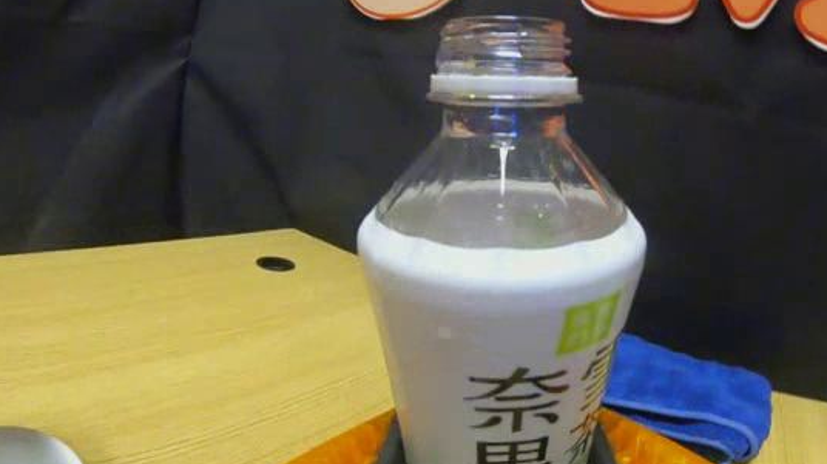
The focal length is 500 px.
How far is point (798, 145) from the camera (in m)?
0.361
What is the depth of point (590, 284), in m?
0.078
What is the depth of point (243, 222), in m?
0.740
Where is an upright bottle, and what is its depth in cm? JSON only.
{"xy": [499, 359], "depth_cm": 8.0}
